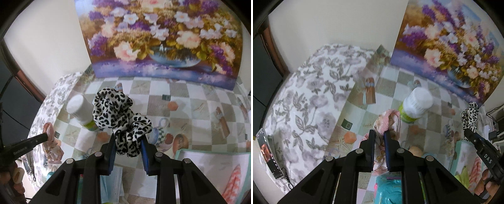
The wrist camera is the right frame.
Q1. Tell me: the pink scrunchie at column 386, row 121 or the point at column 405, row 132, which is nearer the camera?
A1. The pink scrunchie at column 386, row 121.

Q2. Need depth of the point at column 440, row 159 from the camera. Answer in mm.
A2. 221 mm.

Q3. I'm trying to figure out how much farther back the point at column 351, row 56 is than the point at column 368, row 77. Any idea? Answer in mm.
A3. 57 mm.

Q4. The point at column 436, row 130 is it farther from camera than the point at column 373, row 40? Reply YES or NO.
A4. NO.

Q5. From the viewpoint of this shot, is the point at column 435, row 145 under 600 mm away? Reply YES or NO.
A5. YES.

